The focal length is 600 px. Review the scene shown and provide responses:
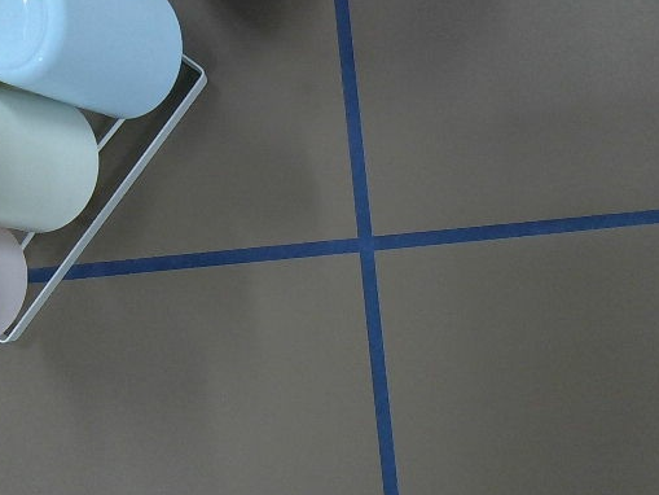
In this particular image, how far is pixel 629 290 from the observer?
0.431 meters

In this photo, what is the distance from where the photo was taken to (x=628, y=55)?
44.0cm

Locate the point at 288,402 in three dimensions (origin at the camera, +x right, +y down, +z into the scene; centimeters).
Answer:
(-2.9, 10.8, 41.6)

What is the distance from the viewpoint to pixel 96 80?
0.956 ft

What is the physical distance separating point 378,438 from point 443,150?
20.7 centimetres

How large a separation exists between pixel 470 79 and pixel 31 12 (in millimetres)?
289

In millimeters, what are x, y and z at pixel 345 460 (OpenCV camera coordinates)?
(11, 148, 415)

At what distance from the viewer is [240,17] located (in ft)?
1.417

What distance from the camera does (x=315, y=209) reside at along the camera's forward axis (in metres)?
0.425

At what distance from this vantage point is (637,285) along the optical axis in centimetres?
43.2

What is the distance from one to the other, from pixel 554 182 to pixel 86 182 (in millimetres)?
312

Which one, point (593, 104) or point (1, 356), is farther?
point (593, 104)

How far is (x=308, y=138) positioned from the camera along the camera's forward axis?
1.407ft

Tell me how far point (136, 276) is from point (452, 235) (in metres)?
0.224

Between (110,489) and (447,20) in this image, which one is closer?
(110,489)

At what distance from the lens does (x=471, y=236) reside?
1.407 feet

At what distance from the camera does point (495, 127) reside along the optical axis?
1.424ft

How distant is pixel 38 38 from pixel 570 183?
0.347m

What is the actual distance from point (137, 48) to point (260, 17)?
15.5 centimetres

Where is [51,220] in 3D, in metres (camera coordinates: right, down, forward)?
(-0.146, -0.014, 0.312)

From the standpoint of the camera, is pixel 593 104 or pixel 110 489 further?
pixel 593 104
